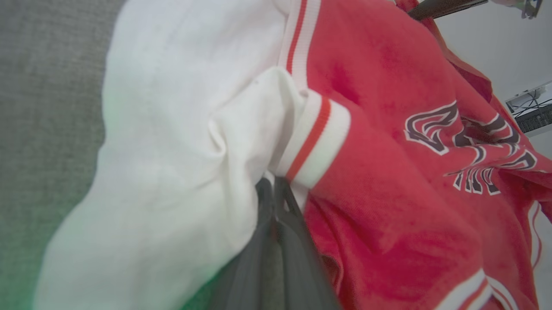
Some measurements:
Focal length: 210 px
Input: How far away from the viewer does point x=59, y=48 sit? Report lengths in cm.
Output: About 6.1 cm.
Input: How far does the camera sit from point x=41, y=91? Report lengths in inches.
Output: 2.2 in, roughly.
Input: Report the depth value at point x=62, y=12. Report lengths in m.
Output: Point x=62, y=12 sits about 0.064 m away.
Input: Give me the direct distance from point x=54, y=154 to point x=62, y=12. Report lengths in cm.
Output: 4.9 cm or so.
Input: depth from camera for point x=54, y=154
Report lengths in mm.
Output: It's about 53 mm away.
